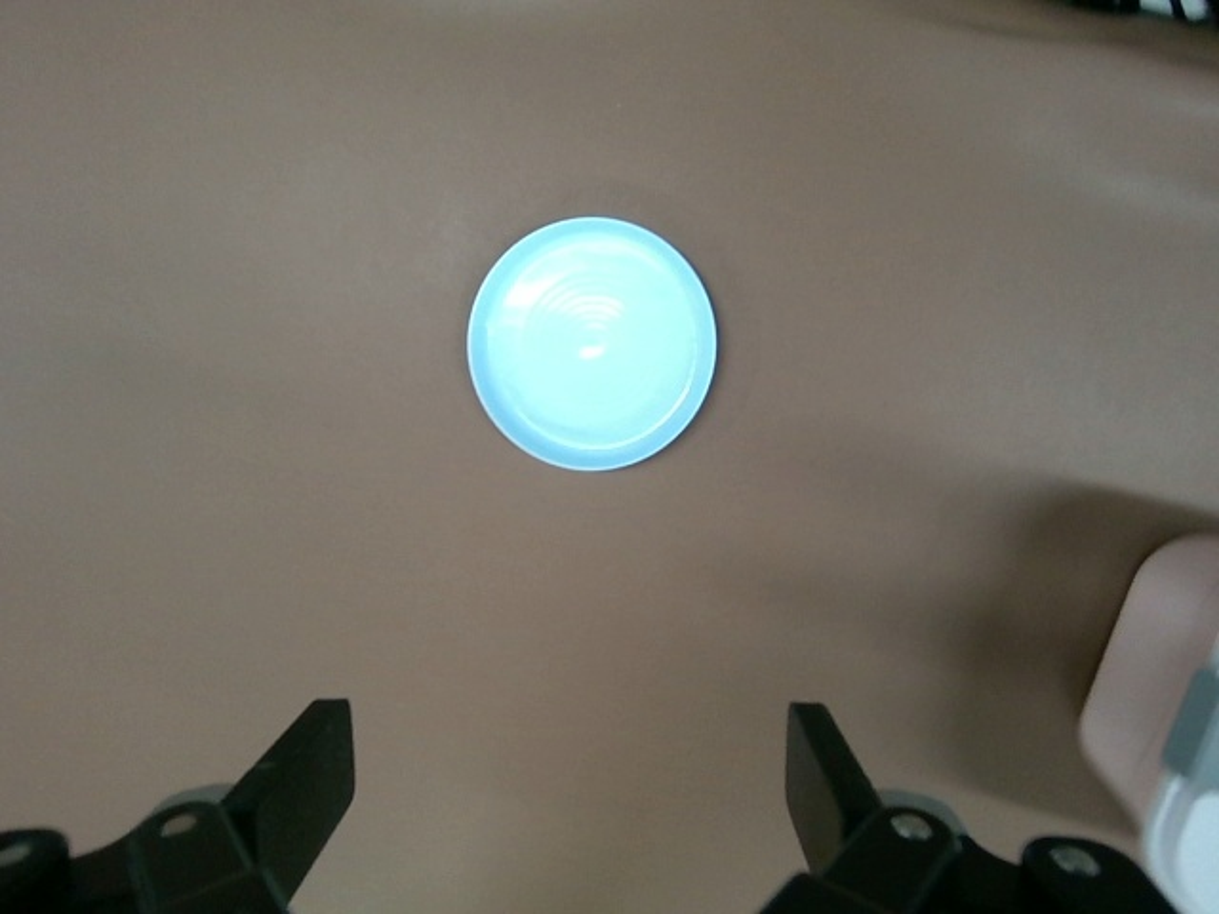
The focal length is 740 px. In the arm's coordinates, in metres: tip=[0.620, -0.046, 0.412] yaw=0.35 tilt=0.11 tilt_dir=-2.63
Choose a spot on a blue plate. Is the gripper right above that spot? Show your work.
Blue plate: pixel (591, 343)
Spot straight below the gripper: (659, 488)
Gap right in the picture ≈ -0.048 m
Gap up in the picture ≈ 0.112 m
Picture right, in the arm's axes = (cos(yaw), sin(yaw)) = (cos(0.35), sin(0.35)) = (0.939, 0.343)
Picture up, in the arm's axes = (-sin(yaw), cos(yaw)) = (-0.343, 0.939)
Move = gap right × picture right + gap up × picture up = -0.048 × (0.939, 0.343) + 0.112 × (-0.343, 0.939) = (-0.083, 0.089) m
New position = tip + move = (0.620, -0.046) + (-0.083, 0.089) = (0.537, 0.043) m
Distance to move = √((-0.083)² + 0.089²) = 0.122 m
Lined up (within 0.02 m)? 0.122 ≥ 0.02, so no
